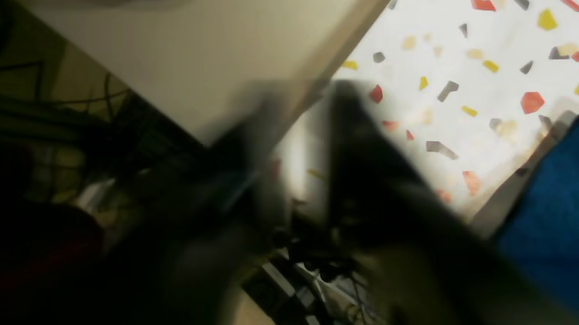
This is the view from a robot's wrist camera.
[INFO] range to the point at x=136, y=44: 252 mm
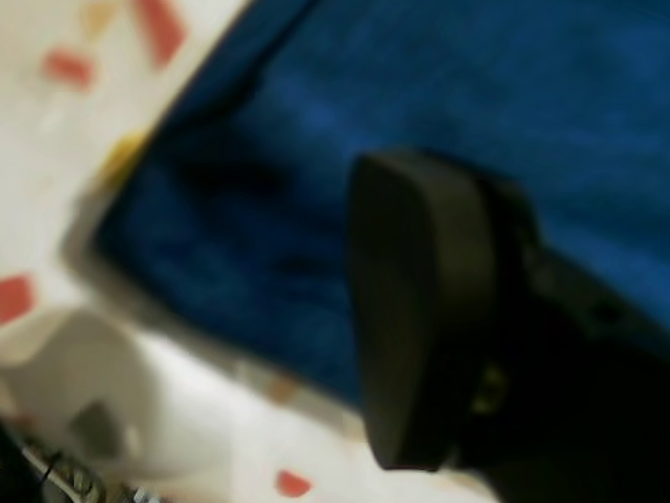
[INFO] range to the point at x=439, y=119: 162 mm
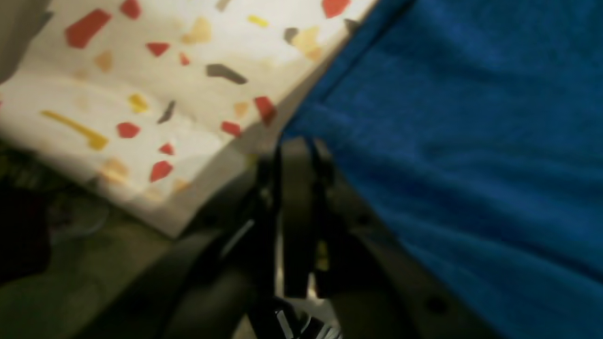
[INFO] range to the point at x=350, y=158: 180 mm
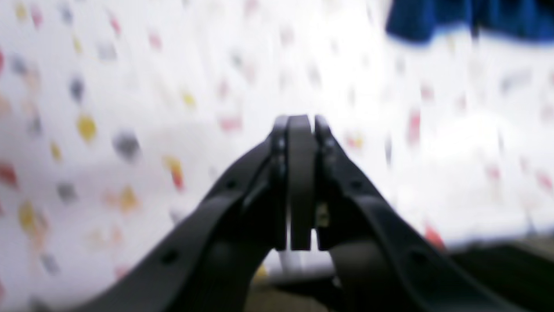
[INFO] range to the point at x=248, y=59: 177 mm
